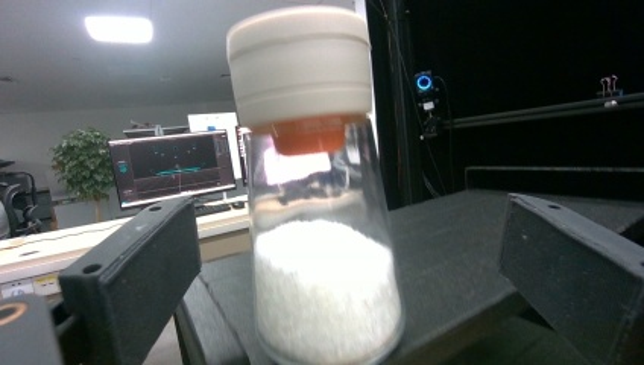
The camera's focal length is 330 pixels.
Which is nearer to us in this shot, the white-powder jar at [322, 228] or pixel [381, 102]?
=> The white-powder jar at [322, 228]
Which is nearer to us in this shot, pixel [412, 151] or pixel [69, 206]?
=> Pixel [412, 151]
Which is nearer to us in this shot, pixel [224, 234] or pixel [301, 230]?
=> Pixel [301, 230]
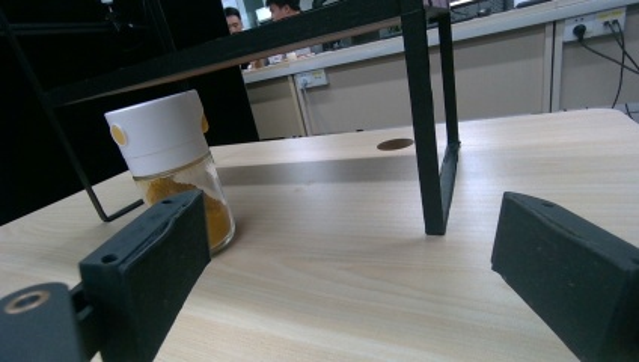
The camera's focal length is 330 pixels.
Which is nearer to us in this shot, the yellow jar at [172, 166] or pixel [110, 17]?
=> The yellow jar at [172, 166]
Which is nearer to us in this shot, pixel [398, 139] or pixel [564, 91]?
=> Pixel [398, 139]
Which is nearer to us in this shot, pixel [514, 320] or pixel [469, 74]?
=> Pixel [514, 320]
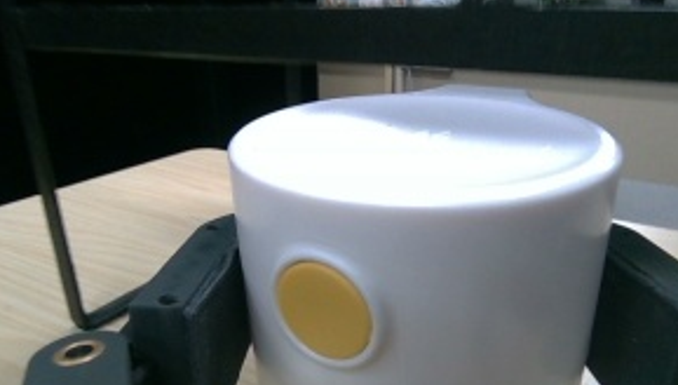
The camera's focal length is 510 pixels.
Which is nearer to us in this shot, pixel [137, 153] or pixel [331, 226]?
=> Pixel [331, 226]
Which is nearer to us in this shot, the white lid at [425, 221] or pixel [653, 144]?
=> The white lid at [425, 221]
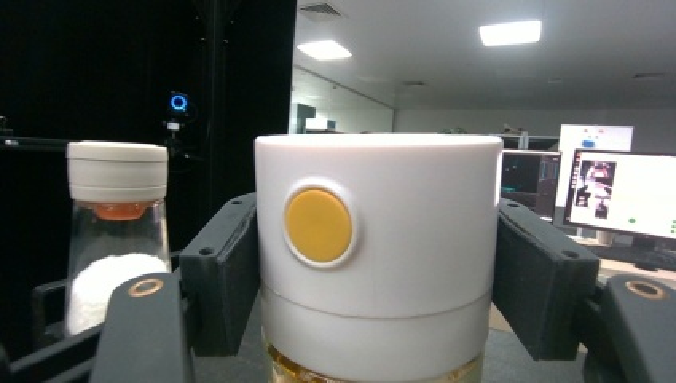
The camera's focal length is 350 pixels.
Which is nearer to us in this shot, pixel [522, 80] or the lid at [375, 240]?
=> The lid at [375, 240]
Which is nearer to us in this shot, pixel [206, 329] or pixel [152, 125]?
=> Pixel [206, 329]
